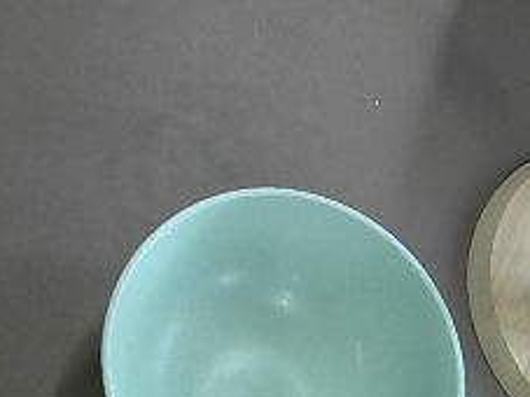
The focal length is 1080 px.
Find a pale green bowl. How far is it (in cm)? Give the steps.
Position in the image: (286, 363)
Endpoints: (103, 372), (461, 372)
Size in the image = 461 - 103 = 358 px
Physical size ≈ 13.3 cm
Distance = focal length × physical size / size in the image = 1080 × 13.3 / 358 = 40.1 cm
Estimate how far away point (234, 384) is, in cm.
43.0
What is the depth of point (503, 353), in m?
0.454
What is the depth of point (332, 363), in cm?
43.0
